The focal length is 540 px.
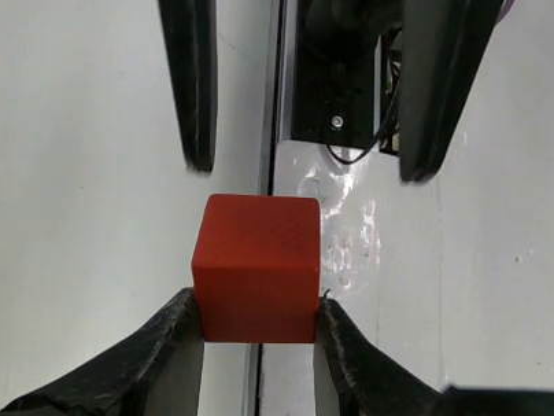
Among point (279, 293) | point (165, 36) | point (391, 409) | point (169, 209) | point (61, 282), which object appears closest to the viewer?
point (391, 409)

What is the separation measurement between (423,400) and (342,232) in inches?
14.50

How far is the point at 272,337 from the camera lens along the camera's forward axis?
143 millimetres

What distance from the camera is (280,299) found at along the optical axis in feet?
0.44

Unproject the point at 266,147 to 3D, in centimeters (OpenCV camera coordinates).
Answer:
(-0.8, -5.0, 45.5)

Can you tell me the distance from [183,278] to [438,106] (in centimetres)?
33.9

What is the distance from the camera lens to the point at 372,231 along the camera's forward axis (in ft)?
1.47

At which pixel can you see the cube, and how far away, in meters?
(255, 267), 0.127 meters

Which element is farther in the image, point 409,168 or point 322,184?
point 322,184

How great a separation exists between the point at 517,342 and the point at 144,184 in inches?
13.35

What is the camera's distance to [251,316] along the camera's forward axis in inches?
5.40

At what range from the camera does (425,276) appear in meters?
0.45

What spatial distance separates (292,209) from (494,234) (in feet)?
1.26

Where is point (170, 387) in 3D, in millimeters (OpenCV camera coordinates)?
(-20, 34, 100)

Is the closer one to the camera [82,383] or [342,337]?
[82,383]

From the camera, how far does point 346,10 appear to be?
372 mm

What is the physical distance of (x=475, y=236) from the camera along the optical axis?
471 millimetres

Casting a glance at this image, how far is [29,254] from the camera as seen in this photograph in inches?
15.67
